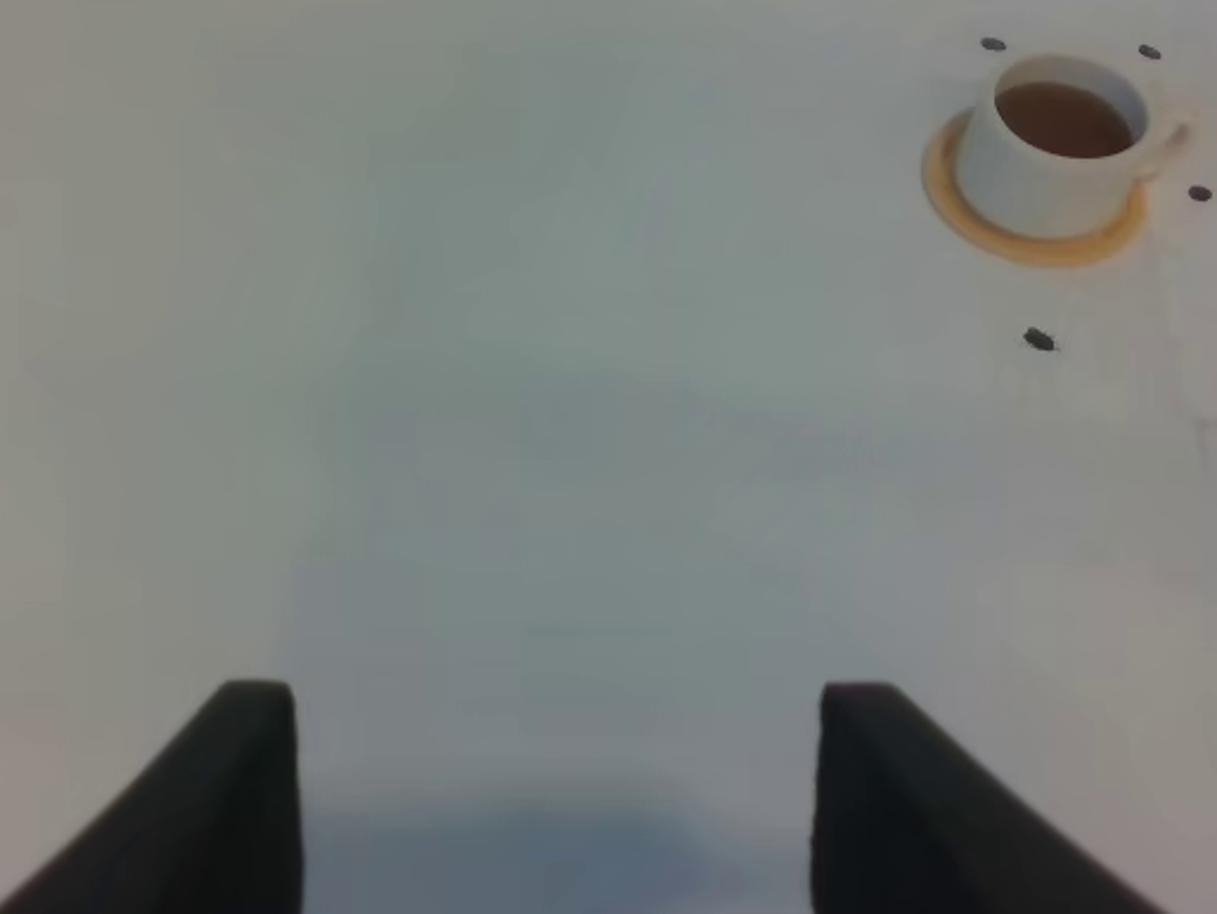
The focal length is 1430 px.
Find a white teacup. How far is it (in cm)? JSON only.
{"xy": [1038, 192], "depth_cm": 43.2}
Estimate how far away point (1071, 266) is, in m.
0.439
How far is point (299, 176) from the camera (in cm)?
46.1
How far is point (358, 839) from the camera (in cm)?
32.6
